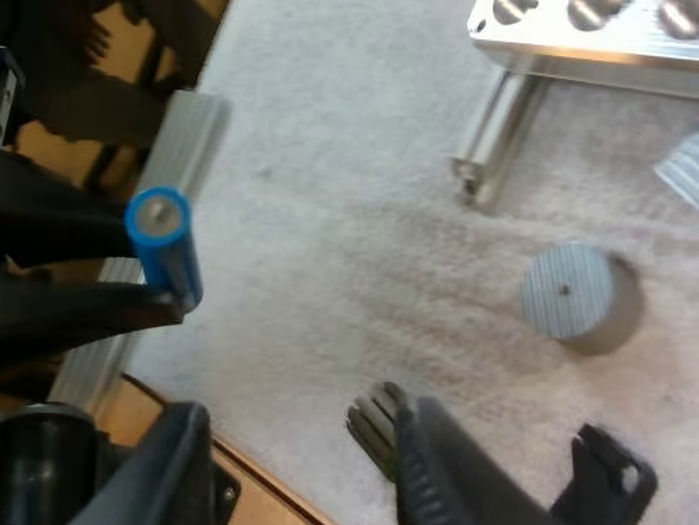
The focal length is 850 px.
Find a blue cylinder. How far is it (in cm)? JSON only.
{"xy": [157, 215], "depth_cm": 24.2}
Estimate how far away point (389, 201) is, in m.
0.571
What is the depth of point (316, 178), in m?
0.639
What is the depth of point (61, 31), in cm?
167.1
